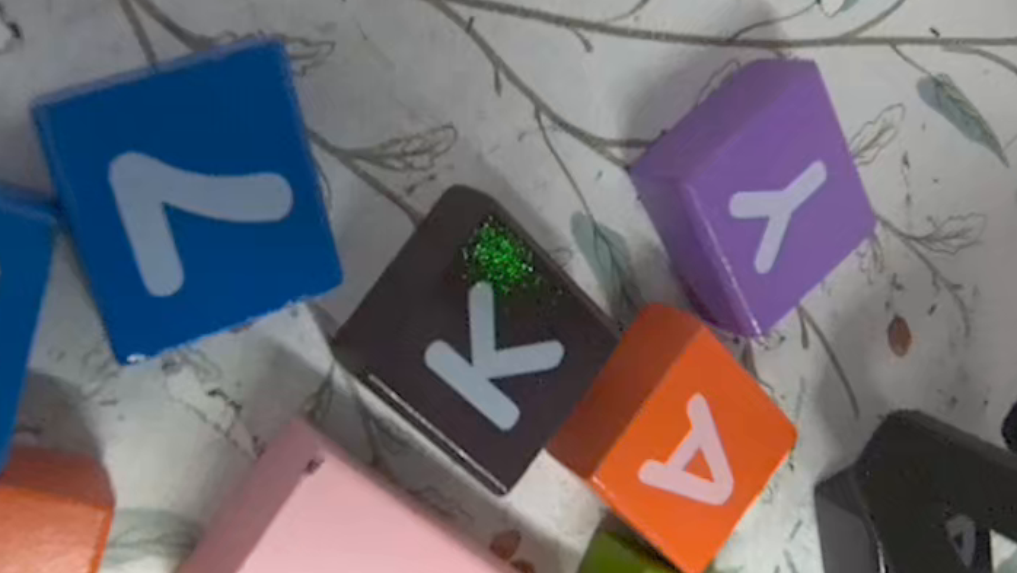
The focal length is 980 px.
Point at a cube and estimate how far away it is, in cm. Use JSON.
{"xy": [179, 146], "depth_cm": 11.3}
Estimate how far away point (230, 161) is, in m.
0.115
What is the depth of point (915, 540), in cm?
15.7
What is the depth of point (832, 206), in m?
0.154
